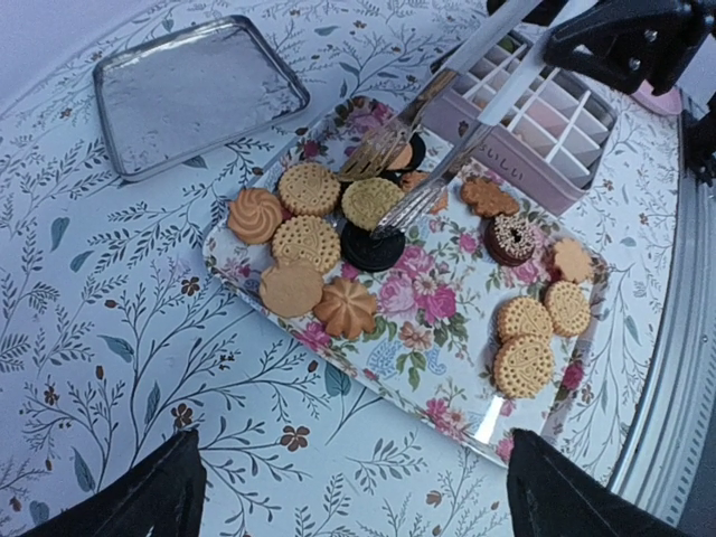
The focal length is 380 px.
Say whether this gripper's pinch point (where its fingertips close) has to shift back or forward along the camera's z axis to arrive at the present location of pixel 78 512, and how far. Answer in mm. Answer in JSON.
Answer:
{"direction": "back", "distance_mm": 45}

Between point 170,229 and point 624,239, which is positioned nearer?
point 170,229

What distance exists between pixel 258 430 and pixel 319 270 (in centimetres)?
11.4

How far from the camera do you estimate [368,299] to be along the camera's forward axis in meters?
0.259

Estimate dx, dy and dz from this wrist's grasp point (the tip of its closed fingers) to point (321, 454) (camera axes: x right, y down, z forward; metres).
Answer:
(-0.022, 0.072, 0.131)

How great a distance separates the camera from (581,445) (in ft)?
0.823

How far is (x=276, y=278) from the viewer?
0.774 ft

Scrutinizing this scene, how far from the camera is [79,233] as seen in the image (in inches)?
9.88

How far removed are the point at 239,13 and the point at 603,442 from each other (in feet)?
1.931

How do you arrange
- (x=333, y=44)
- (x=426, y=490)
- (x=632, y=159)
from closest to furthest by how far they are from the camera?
1. (x=426, y=490)
2. (x=333, y=44)
3. (x=632, y=159)

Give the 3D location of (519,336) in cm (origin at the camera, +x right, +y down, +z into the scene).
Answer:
(11.8, 5.2, 25.4)

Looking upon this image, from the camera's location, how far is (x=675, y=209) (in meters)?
0.386

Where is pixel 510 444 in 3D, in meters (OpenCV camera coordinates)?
(0.114, 0.133, 0.242)

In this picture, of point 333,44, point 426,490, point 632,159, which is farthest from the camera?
point 632,159

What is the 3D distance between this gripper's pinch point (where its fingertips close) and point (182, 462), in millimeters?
45

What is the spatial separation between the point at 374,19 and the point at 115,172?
1.142 feet

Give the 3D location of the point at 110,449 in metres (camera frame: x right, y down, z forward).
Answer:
(-0.165, 0.125, 0.200)

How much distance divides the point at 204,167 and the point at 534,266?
290mm

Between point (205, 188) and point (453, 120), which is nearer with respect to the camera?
point (205, 188)

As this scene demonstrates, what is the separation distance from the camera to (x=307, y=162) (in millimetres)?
290

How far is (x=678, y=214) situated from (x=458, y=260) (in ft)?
1.226

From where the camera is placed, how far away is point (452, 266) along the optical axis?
287 mm

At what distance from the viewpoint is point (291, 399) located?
0.775 feet

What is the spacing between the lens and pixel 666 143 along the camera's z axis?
445 millimetres

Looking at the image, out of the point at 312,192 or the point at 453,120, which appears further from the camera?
the point at 453,120

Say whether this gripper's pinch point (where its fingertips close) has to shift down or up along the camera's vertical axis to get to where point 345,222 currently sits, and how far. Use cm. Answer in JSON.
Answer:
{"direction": "up", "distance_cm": 8.3}

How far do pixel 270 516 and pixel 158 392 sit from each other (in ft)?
0.360
